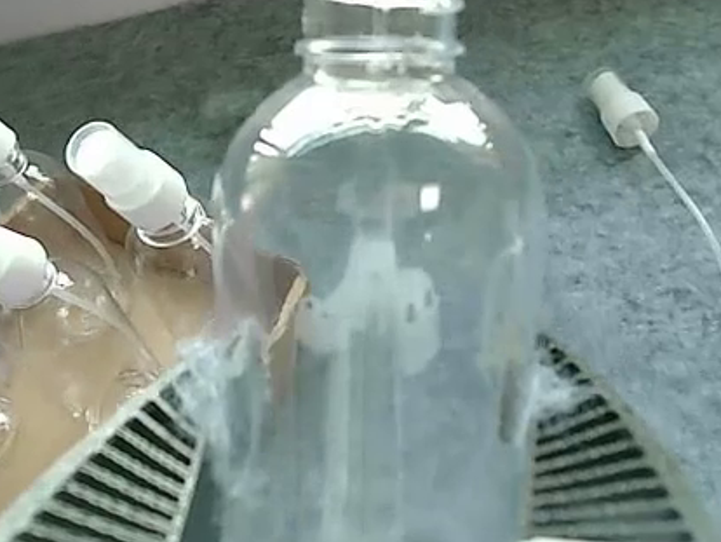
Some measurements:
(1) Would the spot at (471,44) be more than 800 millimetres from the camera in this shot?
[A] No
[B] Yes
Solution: [A] No
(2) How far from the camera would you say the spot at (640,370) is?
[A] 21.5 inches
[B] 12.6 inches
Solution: [B] 12.6 inches
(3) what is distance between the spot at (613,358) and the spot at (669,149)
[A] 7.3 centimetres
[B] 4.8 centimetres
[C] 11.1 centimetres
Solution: [C] 11.1 centimetres
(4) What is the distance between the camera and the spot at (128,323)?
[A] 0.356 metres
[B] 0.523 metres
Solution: [A] 0.356 metres
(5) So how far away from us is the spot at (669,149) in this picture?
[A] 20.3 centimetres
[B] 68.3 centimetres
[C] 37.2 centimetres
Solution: [C] 37.2 centimetres
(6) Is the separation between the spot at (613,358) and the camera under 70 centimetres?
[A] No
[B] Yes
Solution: [B] Yes
